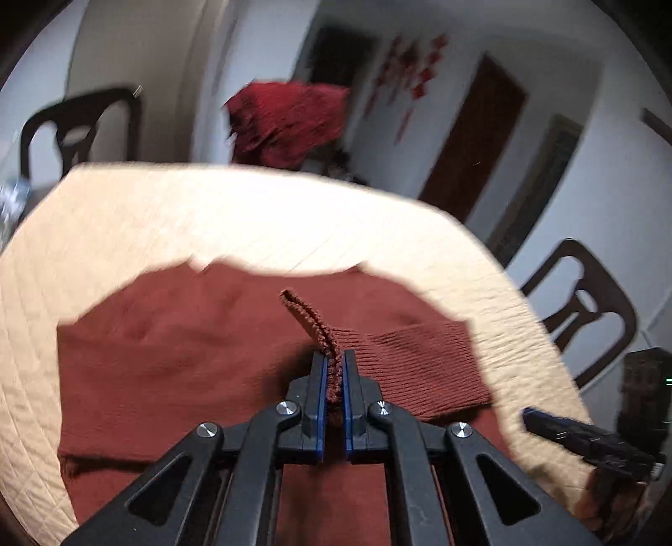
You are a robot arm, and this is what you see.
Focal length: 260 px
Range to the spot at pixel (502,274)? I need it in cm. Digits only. 46.1
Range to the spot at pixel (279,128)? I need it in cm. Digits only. 82.2
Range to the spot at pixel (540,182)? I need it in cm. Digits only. 185.2
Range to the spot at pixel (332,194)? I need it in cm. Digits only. 45.6
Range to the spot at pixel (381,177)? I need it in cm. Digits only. 258.7
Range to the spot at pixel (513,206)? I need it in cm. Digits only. 219.7
